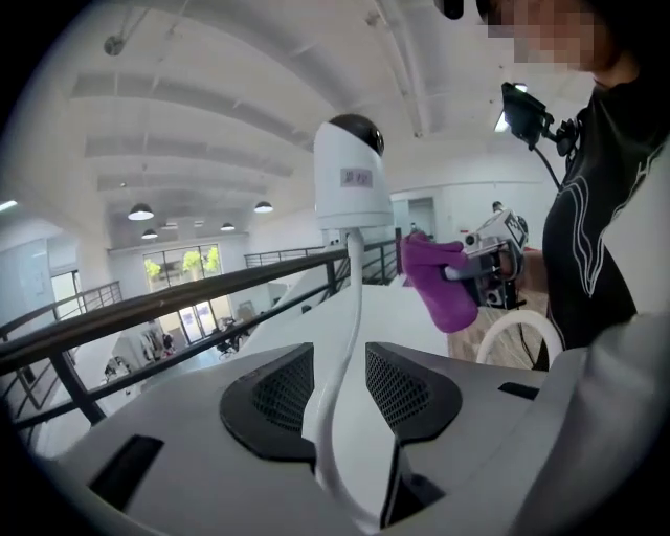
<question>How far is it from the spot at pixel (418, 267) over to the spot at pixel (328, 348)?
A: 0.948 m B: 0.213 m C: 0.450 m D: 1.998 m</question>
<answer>C</answer>
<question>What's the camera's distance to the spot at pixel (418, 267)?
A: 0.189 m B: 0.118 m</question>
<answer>A</answer>
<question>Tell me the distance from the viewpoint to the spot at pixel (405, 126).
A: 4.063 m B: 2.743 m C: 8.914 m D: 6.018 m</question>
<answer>B</answer>
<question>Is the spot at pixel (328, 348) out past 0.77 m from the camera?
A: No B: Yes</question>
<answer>A</answer>
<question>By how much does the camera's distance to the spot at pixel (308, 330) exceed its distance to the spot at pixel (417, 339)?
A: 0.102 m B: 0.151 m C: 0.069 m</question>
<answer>B</answer>
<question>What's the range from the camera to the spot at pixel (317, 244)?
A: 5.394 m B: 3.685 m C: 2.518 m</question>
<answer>A</answer>
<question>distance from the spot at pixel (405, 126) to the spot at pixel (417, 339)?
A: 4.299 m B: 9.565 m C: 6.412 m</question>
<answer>A</answer>
